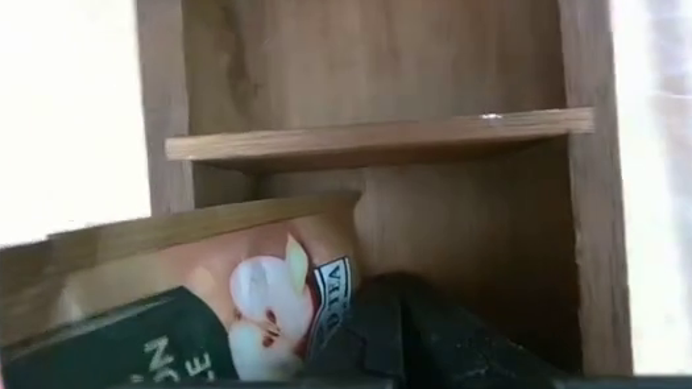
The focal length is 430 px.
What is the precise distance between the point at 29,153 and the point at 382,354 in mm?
109

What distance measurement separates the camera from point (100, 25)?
11.1 centimetres

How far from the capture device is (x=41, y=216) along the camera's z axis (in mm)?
115

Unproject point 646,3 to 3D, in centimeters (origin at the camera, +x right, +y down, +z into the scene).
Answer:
(7.0, -4.5, 9.9)

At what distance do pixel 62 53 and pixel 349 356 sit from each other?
10.8 cm

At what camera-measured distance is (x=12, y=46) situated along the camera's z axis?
0.373 feet

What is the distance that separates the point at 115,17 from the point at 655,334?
0.513ft

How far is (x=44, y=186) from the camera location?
11.5cm

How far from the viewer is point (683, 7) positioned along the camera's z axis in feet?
0.324

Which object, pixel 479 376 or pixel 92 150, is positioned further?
pixel 92 150

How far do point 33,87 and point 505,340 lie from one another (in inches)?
5.06

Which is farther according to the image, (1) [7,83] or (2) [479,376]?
(1) [7,83]

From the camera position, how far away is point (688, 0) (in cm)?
9.9

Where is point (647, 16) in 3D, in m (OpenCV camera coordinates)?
(0.070, -0.041, 0.099)

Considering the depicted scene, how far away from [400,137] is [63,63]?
0.093 m

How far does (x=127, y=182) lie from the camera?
0.370 ft

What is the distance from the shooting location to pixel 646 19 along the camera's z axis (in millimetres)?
99

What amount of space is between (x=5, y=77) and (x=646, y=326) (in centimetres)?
17.5

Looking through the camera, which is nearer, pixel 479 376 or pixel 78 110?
pixel 479 376

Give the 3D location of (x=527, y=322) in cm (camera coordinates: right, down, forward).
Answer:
(4.6, 3.2, 10.5)

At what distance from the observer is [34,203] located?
11.5 cm
